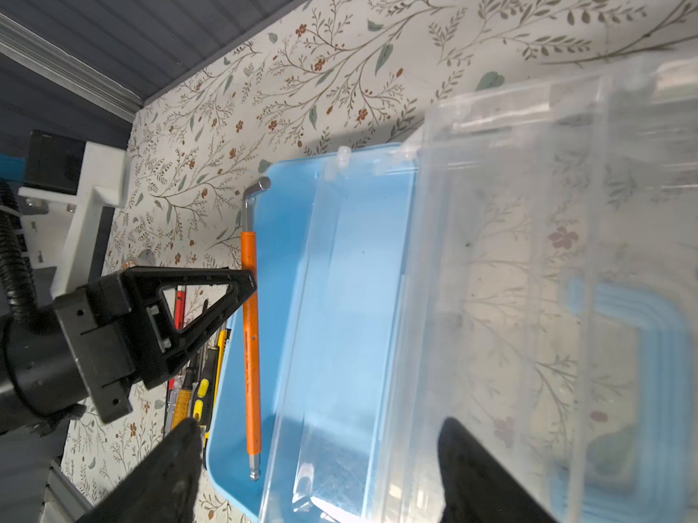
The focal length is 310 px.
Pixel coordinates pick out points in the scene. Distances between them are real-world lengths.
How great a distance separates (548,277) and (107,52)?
81.0 centimetres

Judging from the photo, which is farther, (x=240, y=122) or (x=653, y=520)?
(x=240, y=122)

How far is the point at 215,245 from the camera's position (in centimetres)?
42.6

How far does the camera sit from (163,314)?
0.606ft

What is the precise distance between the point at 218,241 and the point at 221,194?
0.219 ft

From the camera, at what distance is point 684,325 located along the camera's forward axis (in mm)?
192

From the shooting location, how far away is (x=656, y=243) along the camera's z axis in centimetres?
20.4

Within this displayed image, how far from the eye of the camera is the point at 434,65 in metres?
0.301

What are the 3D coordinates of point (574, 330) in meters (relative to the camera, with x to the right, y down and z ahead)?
(0.141, 0.041, 0.215)

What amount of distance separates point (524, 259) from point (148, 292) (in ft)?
0.821

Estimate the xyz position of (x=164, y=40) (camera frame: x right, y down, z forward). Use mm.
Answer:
(-343, -384, 547)

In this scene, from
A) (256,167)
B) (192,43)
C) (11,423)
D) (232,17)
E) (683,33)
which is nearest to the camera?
(11,423)

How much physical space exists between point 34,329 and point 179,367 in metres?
0.077

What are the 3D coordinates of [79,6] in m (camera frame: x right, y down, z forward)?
(-0.457, -0.406, 0.485)

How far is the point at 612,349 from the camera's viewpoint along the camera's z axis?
0.669ft

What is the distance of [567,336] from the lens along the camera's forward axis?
21.6cm

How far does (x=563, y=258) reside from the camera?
8.85 inches

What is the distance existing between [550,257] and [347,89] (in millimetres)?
259

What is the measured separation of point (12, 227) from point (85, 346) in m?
0.078

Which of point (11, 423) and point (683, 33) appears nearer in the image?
point (11, 423)

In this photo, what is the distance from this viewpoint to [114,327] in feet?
0.505

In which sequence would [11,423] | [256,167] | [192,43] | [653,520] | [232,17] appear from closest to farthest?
[11,423]
[653,520]
[256,167]
[232,17]
[192,43]

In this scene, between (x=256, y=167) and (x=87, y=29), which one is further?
(x=87, y=29)
